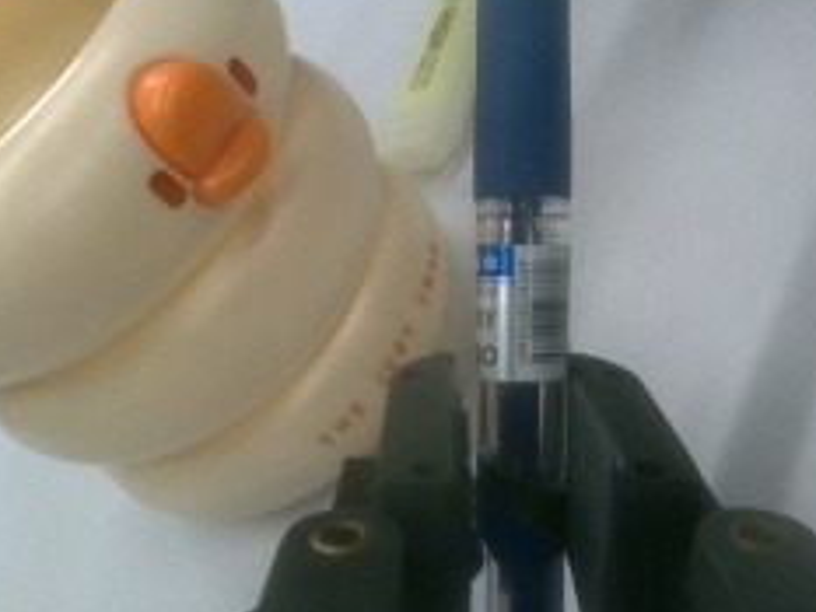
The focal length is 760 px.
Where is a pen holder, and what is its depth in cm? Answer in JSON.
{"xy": [117, 239], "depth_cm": 11.2}
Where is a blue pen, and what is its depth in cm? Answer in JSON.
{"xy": [523, 166], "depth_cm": 8.6}
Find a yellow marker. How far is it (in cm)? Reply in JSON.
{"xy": [422, 141], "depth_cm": 21.2}
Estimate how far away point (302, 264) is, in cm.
13.9
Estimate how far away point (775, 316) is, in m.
0.150
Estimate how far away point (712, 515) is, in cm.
7.3
